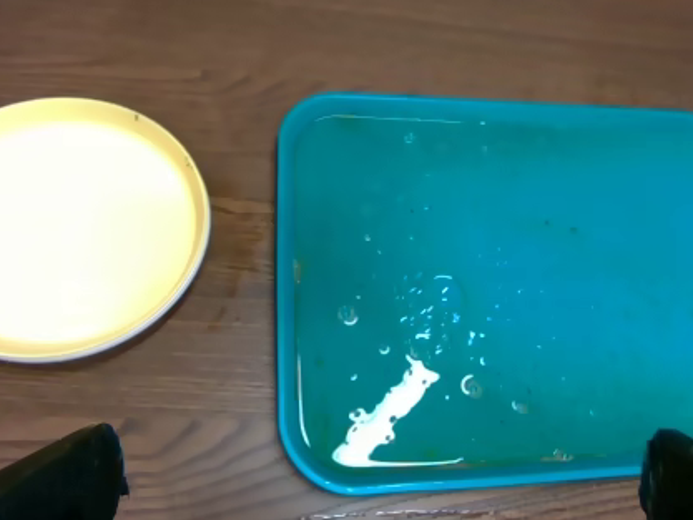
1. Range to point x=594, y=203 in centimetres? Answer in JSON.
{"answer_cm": 43.8}
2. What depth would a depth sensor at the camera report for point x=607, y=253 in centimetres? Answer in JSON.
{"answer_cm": 41.9}
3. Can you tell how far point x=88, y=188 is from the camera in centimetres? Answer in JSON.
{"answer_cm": 39.1}
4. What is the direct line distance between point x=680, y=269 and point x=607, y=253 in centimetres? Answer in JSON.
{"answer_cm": 6.4}
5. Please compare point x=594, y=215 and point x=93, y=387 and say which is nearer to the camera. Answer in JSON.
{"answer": "point x=93, y=387"}
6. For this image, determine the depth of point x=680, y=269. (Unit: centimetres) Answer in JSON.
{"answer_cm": 42.0}
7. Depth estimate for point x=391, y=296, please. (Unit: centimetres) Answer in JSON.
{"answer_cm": 38.6}
